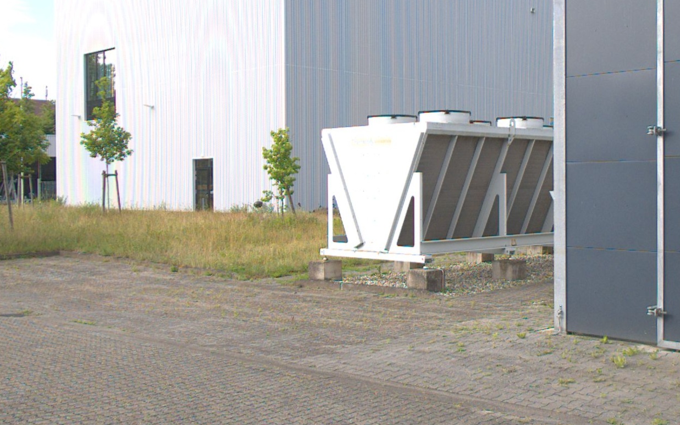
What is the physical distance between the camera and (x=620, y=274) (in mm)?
8282

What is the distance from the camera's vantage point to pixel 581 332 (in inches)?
338

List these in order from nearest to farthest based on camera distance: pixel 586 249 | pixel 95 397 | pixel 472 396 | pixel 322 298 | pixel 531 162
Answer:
pixel 472 396
pixel 95 397
pixel 586 249
pixel 322 298
pixel 531 162

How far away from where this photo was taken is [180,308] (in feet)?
42.9

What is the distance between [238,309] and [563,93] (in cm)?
579

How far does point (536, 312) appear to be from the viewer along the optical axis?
10755mm

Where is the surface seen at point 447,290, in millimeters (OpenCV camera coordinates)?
(1605, 1099, 13176)

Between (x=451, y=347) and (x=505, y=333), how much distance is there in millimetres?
753

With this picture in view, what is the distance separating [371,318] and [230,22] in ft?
125

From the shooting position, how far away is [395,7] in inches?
1930

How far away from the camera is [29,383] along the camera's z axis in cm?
806

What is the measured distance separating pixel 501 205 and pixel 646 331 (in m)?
6.71

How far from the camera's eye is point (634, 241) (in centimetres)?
810

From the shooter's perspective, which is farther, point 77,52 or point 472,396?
point 77,52

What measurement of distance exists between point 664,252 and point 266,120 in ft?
126

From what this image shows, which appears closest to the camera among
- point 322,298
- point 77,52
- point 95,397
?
point 95,397

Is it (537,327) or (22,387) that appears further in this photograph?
(537,327)

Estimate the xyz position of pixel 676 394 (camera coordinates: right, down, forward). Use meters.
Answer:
(2.46, 1.27, 6.34)

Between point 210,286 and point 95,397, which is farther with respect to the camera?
point 210,286

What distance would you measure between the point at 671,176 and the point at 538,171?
7.79m

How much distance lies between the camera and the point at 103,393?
7.61 metres

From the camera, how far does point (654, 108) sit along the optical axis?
7935mm

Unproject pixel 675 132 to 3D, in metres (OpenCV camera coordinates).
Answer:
(2.95, -0.67, 7.59)
